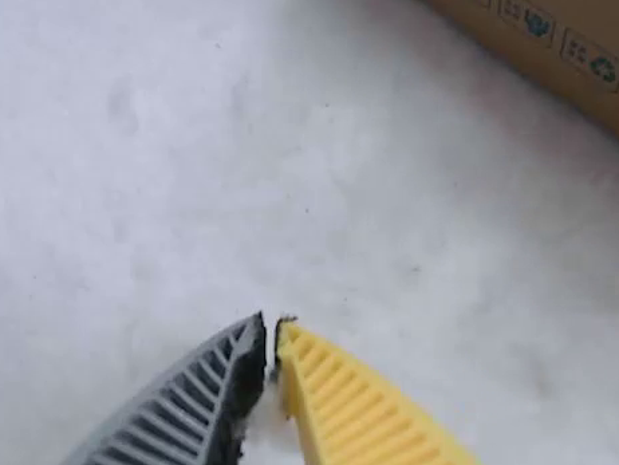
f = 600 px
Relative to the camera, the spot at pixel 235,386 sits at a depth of 4.3 in.
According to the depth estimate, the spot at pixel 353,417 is 4.1 in from the camera.
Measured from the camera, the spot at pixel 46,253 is 7.8 in away.
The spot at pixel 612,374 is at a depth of 5.9 in.
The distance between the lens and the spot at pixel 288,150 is 7.7 in.
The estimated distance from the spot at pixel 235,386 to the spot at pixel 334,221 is 3.2 in.
